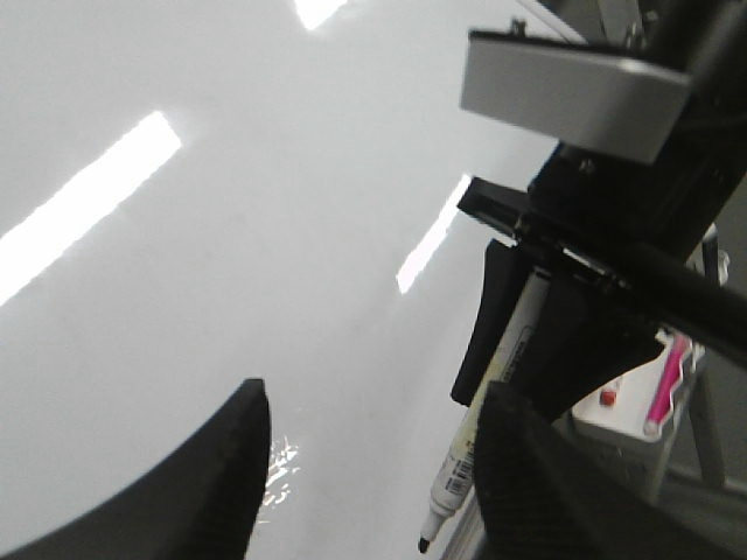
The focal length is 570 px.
Question for the scene: gripper goes 2 inches ahead in its facing direction — is the marker @ (452,483) still beyond it? Answer yes or no.
=> yes
Verify: TCP axis passes within 1.7 inches of the marker @ (452,483). Answer yes or no.
=> no
